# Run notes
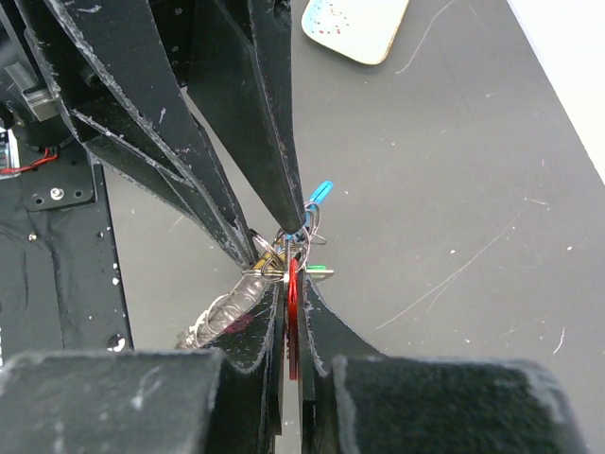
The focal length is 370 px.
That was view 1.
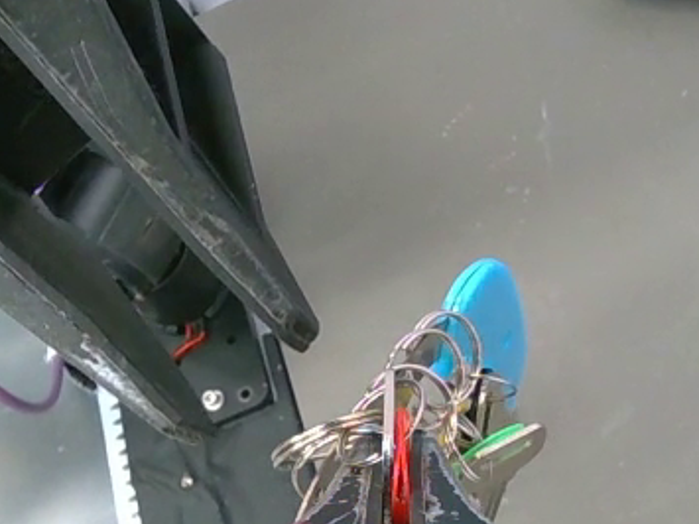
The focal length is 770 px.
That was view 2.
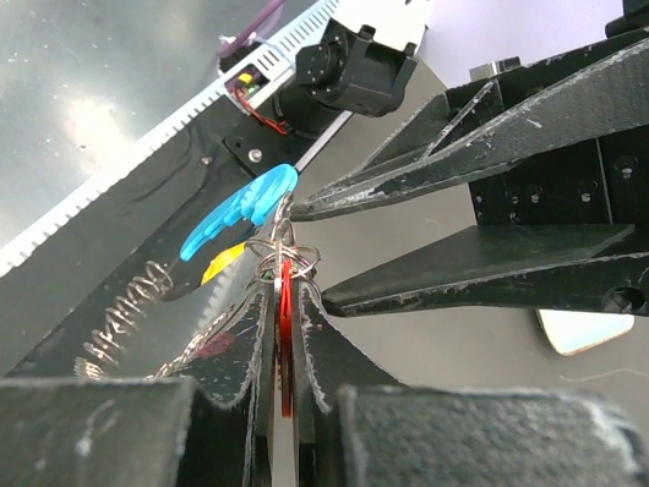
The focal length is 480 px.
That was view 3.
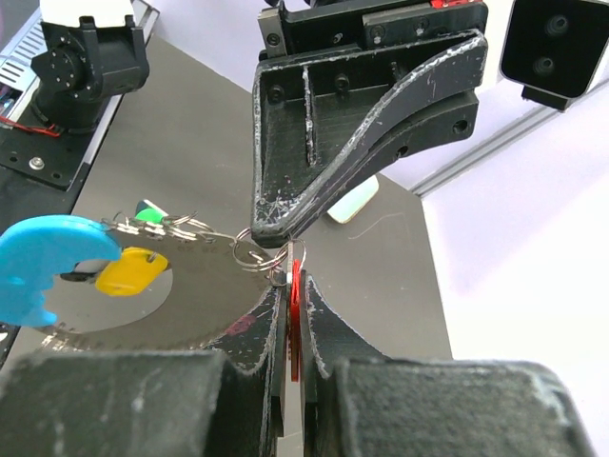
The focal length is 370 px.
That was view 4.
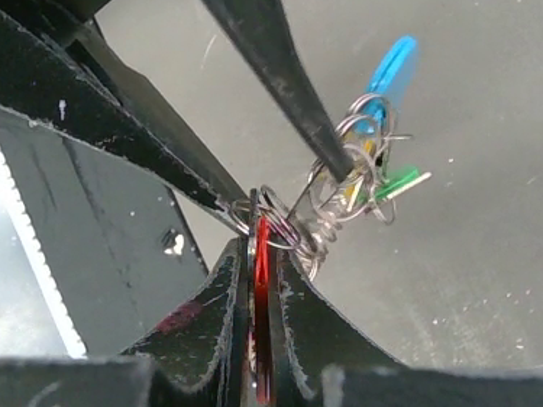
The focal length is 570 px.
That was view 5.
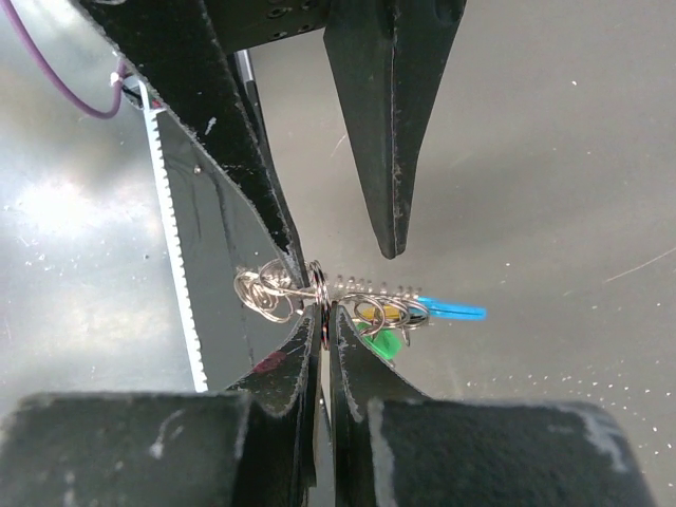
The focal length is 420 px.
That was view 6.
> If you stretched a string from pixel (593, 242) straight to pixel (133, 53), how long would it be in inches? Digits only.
14.9
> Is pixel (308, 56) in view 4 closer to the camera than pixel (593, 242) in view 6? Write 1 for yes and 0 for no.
1
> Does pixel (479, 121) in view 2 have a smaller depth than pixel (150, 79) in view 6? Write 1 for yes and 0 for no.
0
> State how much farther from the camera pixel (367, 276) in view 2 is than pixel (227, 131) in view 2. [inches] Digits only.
13.4
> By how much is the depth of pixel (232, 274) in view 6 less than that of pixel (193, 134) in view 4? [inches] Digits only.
6.1
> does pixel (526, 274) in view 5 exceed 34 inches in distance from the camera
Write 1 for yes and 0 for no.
0
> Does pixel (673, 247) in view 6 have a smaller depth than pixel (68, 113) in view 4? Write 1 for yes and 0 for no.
1
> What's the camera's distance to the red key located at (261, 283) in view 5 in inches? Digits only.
4.4
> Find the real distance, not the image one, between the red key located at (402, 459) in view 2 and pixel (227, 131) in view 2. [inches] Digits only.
3.2
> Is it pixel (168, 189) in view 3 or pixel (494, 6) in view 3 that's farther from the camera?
pixel (494, 6) in view 3
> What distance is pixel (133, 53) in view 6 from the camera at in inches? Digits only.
2.7
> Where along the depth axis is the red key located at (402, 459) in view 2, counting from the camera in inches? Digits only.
4.9
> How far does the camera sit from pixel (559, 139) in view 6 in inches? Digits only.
14.1
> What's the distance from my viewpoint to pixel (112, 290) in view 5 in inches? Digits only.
17.2
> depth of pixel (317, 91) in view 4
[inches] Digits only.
6.8
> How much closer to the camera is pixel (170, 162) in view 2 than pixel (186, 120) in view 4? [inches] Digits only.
17.6
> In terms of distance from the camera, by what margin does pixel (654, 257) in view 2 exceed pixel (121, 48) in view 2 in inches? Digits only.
12.8
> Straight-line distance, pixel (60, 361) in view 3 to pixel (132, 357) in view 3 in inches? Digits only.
2.0
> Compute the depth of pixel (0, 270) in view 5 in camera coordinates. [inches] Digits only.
17.9
